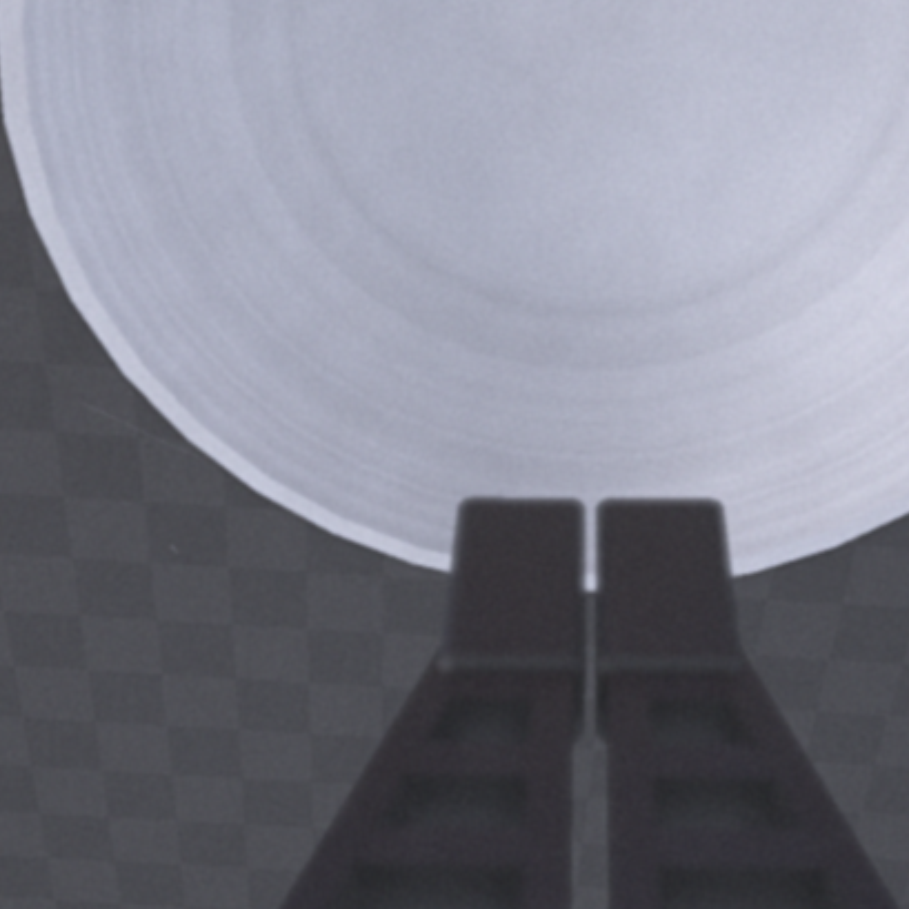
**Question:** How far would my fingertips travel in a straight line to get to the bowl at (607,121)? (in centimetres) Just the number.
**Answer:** 10.6

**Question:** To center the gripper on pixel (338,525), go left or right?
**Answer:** left

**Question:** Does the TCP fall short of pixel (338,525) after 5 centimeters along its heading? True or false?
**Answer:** True

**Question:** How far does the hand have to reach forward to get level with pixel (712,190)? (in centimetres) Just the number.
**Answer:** 10.6

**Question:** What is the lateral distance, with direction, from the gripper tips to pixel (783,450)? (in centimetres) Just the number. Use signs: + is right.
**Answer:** 2.9

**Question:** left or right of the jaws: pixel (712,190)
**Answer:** right

